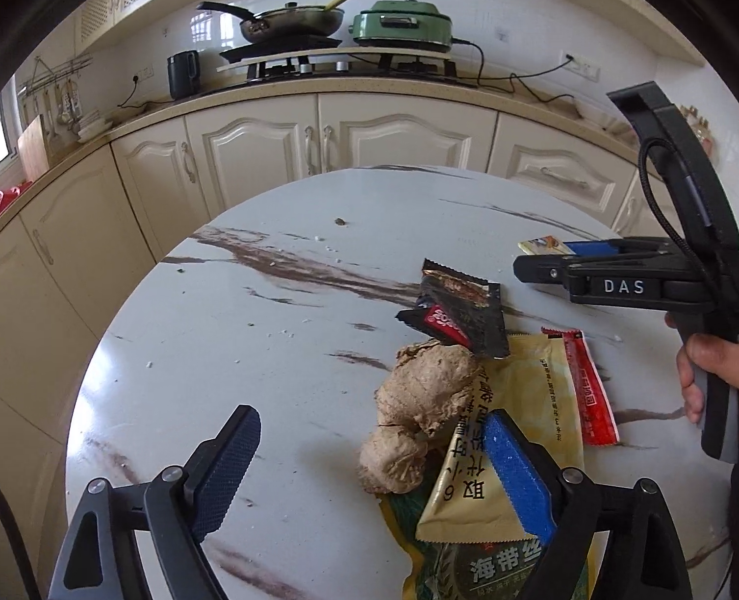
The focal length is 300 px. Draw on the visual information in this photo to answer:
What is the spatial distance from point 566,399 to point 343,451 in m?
0.12

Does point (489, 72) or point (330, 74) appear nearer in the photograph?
point (330, 74)

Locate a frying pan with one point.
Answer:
(290, 20)

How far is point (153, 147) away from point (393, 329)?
106.5 cm

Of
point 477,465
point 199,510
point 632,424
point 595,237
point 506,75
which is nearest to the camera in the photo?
point 199,510

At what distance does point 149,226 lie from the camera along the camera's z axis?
1.02 metres

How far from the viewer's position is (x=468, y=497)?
10.3 cm

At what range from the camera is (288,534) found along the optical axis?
0.11 m

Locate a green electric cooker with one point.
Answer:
(400, 27)

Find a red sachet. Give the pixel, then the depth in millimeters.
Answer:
(591, 392), 142 millimeters

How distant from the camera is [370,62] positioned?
813mm

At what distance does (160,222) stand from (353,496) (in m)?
1.25

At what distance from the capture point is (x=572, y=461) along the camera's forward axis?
0.365 feet

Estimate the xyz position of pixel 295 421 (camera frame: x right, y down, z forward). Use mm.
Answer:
(-38, 61, 149)

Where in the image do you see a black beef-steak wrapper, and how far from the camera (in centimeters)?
[460, 311], 17.2 centimeters

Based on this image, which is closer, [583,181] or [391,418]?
[391,418]

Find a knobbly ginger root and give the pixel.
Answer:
[418, 412]

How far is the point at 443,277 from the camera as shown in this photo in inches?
8.50

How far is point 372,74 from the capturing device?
668 mm

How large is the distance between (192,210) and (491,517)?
45.18 inches

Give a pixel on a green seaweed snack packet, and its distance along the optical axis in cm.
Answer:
(472, 578), 8.7 cm

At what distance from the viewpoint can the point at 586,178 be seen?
2.100ft

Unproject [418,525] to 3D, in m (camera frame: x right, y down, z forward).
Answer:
(0.019, 0.089, 0.102)
